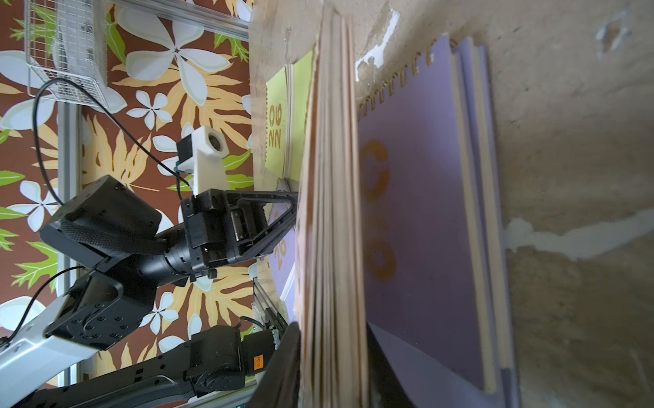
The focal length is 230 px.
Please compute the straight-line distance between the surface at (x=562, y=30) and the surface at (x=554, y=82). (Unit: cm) Around 1.7 centimetres.
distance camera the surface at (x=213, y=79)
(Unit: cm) Around 69.0 centimetres.
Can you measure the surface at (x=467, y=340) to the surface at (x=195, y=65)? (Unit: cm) Around 84.1 centimetres.
